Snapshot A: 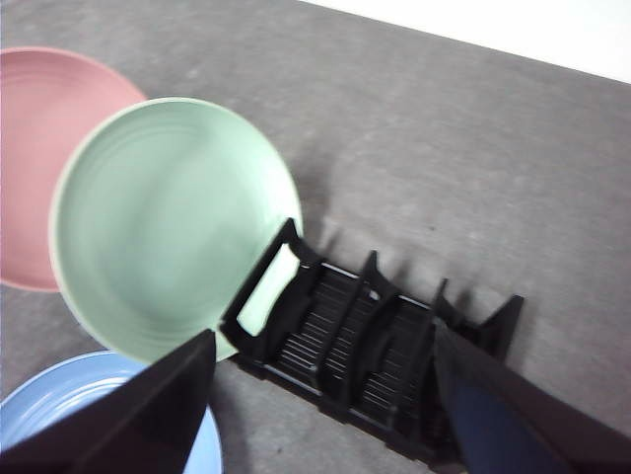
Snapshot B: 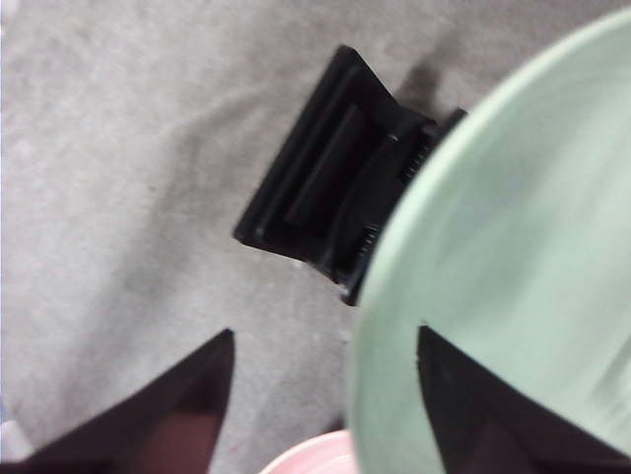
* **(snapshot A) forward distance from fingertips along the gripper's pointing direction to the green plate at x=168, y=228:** 223 mm
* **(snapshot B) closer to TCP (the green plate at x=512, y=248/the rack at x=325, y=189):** the green plate
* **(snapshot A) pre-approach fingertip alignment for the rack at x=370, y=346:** 37 mm right / 142 mm down
